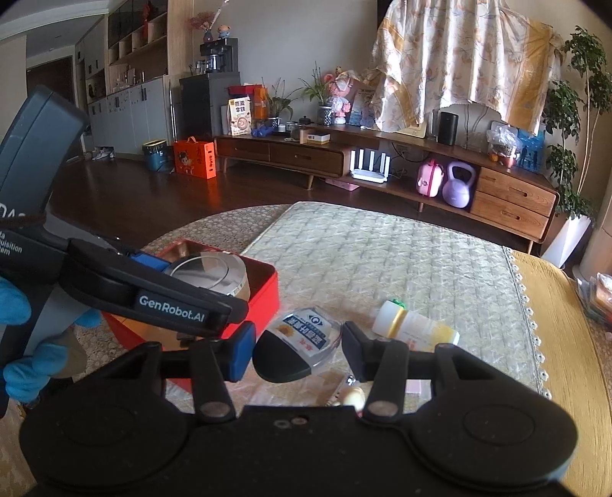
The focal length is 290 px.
If the bottle near (294, 346) and the toy were each laid flat in a case, which would need the shorter case, the toy or the bottle near (294, 346)?
the bottle
Which word wrongly describes where the toy is relative to the bottle near (294, 346), right or left?
left
If someone claimed the toy is smaller than the bottle near (294, 346), would they be in error?
yes
Panning a tight window horizontally from the toy toward the round metal lid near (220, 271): is that a pan to the left or right?
left
In a re-render with exponential distance fog, which would show weaker contrast, the round metal lid or the bottle near (294, 346)?
the round metal lid
If this image loads line by line from the bottom up, which of the toy or the round metal lid appears on screen first?
the round metal lid
